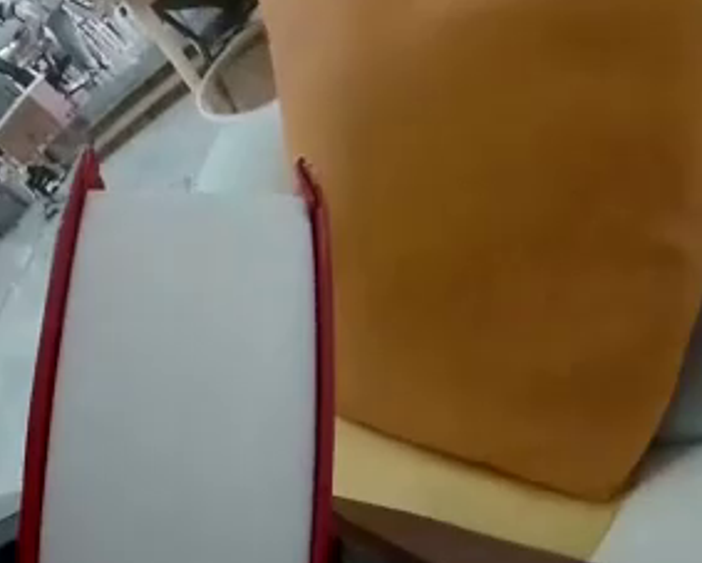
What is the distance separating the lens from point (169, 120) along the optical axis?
93.88 inches

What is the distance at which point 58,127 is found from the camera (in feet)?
7.606

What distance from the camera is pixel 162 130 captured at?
234.2 centimetres

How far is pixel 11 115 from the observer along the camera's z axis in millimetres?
2033

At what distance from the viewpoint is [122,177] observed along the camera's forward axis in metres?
2.209

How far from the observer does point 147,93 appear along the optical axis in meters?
2.398
